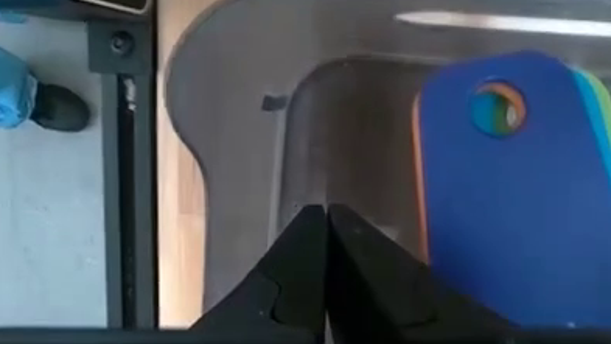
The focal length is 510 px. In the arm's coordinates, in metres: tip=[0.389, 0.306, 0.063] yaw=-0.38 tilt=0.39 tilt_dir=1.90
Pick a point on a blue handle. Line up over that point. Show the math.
Blue handle: pixel (521, 187)
Going straight down, the gripper lands at: (356, 187)
Gap right in the image: about 0.037 m
Gap up in the image: about 0.012 m
Image right, in the arm's axes = (cos(yaw), sin(yaw)) = (cos(-0.38), sin(-0.38)) = (0.929, -0.371)
Image up, in the arm's axes = (-sin(yaw), cos(yaw)) = (0.371, 0.929)
Move = gap right * image right + gap up * image up = 0.037 * (0.929, -0.371) + 0.012 * (0.371, 0.929) = (0.039, -0.003) m
New position = tip + move = (0.389, 0.306) + (0.039, -0.003) = (0.428, 0.303) m
Length of the move = sqrt(0.039^2 + (-0.003)^2) = 0.039 m
Lined up before moving (within 0.02 m)? 0.039 >= 0.02, so no
